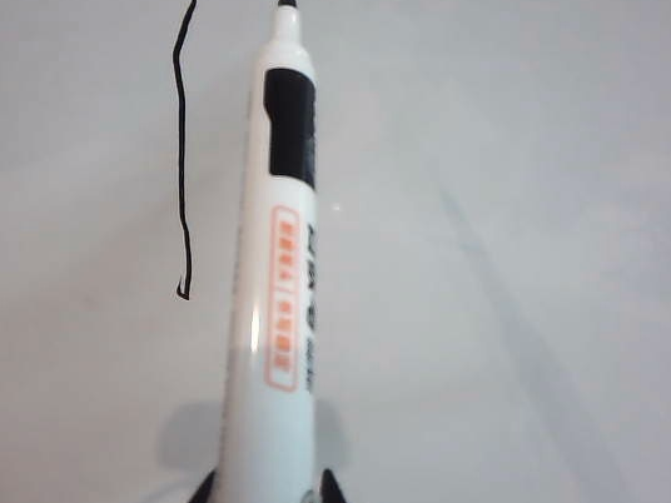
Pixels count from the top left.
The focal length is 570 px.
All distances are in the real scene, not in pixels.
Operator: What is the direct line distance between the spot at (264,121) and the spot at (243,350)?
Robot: 0.05 m
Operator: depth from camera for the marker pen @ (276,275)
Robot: 0.10 m
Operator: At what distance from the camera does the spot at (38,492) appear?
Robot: 0.36 m
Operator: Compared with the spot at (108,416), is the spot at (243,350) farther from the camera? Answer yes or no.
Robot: no
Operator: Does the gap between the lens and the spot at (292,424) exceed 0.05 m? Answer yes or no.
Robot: yes
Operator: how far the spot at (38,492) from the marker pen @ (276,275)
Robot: 0.34 m
